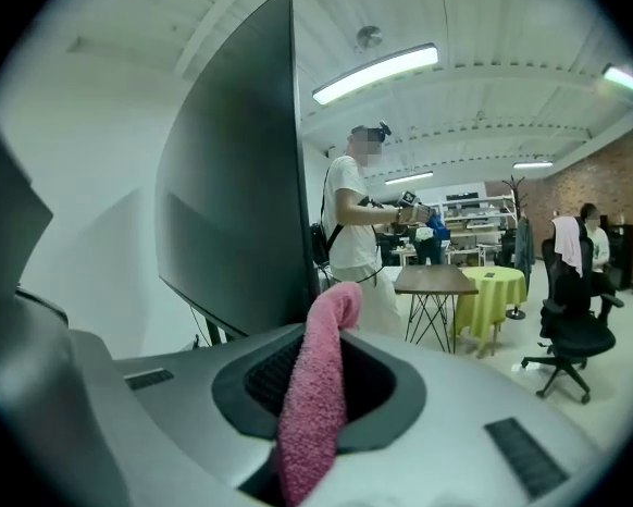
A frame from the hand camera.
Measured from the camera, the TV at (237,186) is 156 millimetres away.
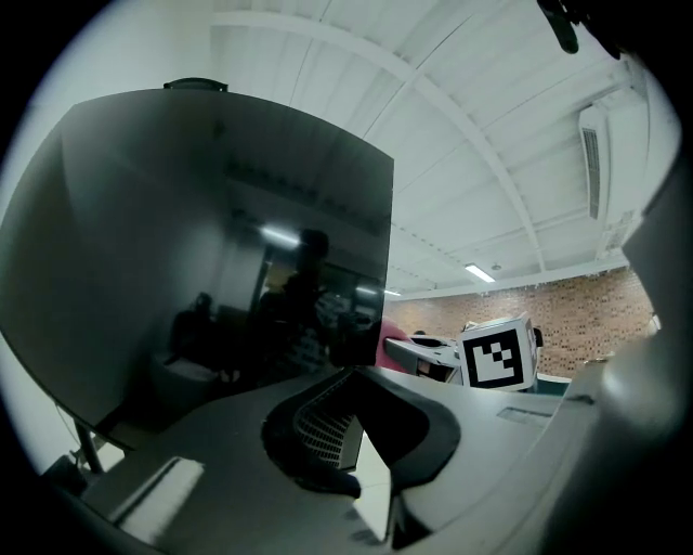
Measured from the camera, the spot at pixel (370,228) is 278 millimetres away.
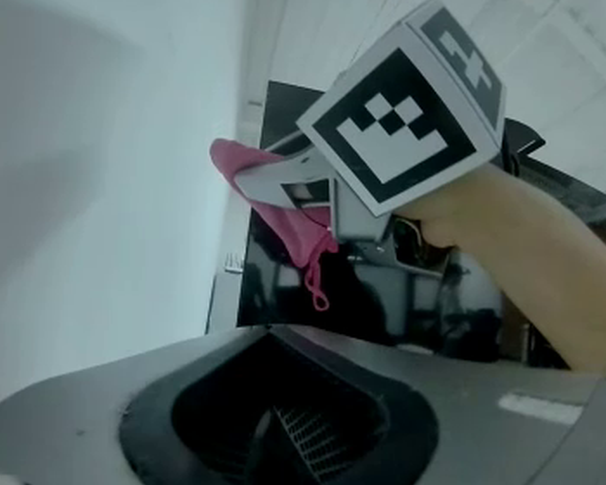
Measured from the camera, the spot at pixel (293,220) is 226 millimetres away.
